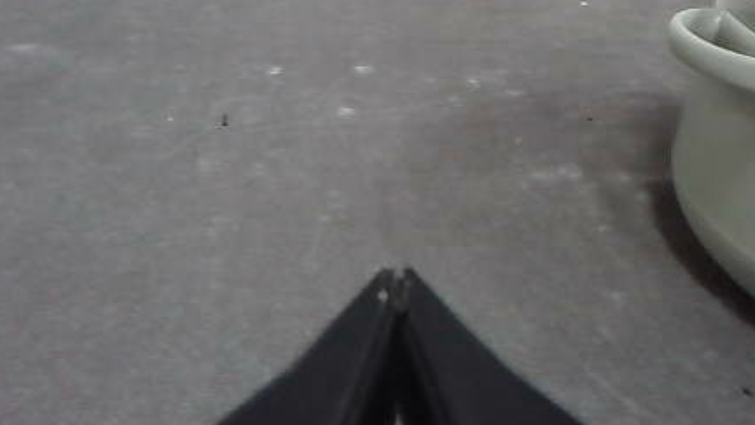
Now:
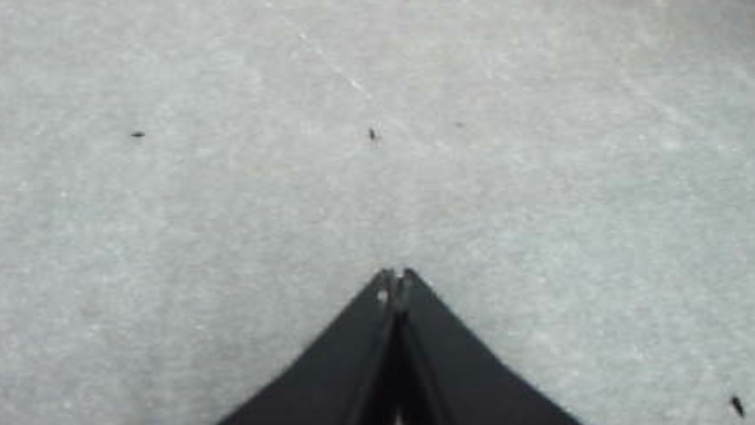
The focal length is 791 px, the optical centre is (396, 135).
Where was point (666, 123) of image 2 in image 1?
[628, 415]
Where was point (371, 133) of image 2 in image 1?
out of view
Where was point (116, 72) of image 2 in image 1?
[146, 372]
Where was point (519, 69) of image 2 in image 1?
hidden
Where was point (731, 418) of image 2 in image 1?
out of view
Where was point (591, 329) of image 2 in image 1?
out of view
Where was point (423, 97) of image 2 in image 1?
hidden
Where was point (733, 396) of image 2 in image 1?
out of view
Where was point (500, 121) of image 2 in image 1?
hidden
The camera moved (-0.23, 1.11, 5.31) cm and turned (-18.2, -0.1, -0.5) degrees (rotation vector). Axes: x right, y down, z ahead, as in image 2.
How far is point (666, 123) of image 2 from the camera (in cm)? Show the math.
Same point in image 1: (628, 415)
Lens distortion: small
Corrected for the turn = (628, 415) rotated by (18.2, 0.1, 0.5) degrees = (615, 155)
Shift in x = 615 - 666 = -51 px
Pixels from centre = 615 - 396 = 219 px
Depth = (focal length * move right - pixels from centre * move ahead) / shift = (791 * (-0.23) - 219 * 5.31) / (-51) = (-181.93 - 1162.89) / (-51) = -1344.82 / (-51) = 26.4 cm
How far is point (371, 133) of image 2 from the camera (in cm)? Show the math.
Same point in image 1: out of view, so can't triangulate
Depth by eye: about 24.9 cm
